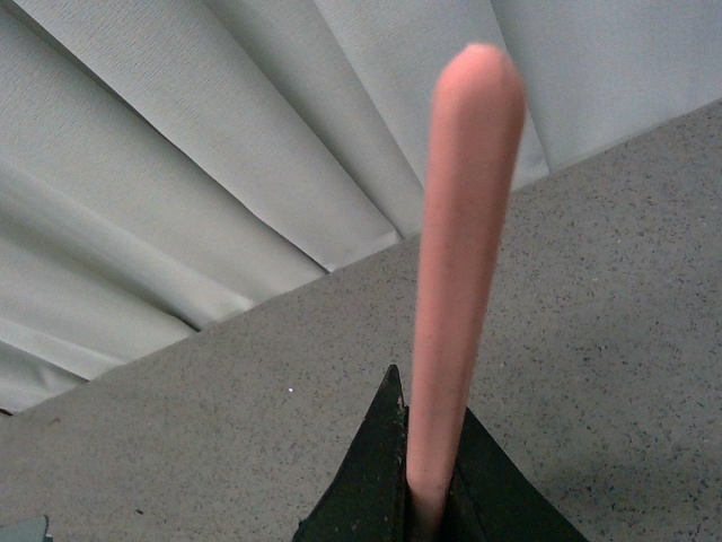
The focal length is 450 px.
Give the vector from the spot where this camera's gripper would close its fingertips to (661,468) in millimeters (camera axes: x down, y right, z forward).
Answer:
(83, 157, 144)

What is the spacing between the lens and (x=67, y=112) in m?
0.278

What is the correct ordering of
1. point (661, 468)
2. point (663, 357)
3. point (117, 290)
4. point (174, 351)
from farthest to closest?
point (174, 351)
point (117, 290)
point (663, 357)
point (661, 468)

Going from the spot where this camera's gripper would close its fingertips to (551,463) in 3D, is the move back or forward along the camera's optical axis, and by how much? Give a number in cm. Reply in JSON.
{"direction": "forward", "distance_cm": 17.2}

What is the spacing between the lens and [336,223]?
0.385 meters

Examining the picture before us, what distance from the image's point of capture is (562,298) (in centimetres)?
31.7

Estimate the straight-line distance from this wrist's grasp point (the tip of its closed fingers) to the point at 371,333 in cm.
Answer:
28.9

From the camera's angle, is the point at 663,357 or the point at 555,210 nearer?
the point at 663,357

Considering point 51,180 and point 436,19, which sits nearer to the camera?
point 436,19

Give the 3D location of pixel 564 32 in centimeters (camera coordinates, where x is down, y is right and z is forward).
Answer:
(-16.3, 13.6, 29.8)

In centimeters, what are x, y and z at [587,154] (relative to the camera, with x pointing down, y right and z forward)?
(-10.2, 18.8, 37.1)

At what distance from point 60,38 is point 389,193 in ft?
0.807

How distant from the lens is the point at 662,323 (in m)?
0.278

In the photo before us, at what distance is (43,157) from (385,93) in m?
0.233

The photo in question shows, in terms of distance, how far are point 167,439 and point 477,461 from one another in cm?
46.3

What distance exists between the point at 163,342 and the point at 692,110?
1.821 ft

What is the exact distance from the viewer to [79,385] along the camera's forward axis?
58.3 centimetres

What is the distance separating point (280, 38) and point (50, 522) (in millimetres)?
549

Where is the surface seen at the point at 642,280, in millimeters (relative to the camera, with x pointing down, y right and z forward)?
(3, 186, 295)

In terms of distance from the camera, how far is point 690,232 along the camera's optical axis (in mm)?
294

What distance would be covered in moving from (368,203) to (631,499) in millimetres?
275

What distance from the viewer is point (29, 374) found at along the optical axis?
0.575 m

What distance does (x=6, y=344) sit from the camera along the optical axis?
535mm

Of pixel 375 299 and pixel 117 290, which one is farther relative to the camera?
pixel 117 290

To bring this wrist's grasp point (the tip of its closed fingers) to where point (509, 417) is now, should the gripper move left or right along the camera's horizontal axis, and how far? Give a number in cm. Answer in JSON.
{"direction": "right", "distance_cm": 9.0}

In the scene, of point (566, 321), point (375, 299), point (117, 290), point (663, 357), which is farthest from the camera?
point (117, 290)

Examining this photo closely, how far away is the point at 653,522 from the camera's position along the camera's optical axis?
23.5cm
